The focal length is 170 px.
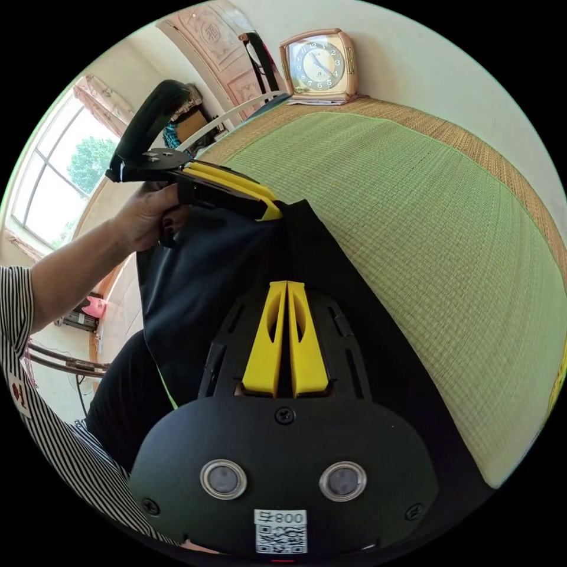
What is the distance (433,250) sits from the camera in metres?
0.14

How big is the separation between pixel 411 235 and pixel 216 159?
56.3 cm

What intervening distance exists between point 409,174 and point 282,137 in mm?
327

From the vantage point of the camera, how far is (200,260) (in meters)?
0.22

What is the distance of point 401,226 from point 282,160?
26.4cm

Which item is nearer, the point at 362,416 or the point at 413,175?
the point at 362,416

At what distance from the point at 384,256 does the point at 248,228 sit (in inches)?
6.70

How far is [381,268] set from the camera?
161 millimetres

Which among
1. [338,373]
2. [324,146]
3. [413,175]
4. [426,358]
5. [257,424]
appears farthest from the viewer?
[324,146]

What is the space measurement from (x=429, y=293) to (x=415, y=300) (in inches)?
0.78

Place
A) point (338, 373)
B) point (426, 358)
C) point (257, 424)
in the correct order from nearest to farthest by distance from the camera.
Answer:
point (257, 424) → point (338, 373) → point (426, 358)

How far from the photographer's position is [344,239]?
0.18 meters

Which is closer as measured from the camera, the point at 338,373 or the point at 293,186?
the point at 338,373

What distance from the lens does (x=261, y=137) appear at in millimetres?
373

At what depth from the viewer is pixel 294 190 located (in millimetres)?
238

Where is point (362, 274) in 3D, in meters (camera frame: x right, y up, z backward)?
(0.082, 0.013, -0.165)

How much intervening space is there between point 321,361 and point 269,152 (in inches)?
16.93

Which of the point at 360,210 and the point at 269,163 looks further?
the point at 269,163

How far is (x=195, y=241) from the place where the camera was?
23.7 centimetres

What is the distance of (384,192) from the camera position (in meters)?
0.19

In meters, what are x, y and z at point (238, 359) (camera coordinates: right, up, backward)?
(-0.020, -0.032, -0.067)

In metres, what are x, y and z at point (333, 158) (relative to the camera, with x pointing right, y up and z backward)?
(0.086, 0.228, -0.237)

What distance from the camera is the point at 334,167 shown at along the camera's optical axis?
0.754 ft
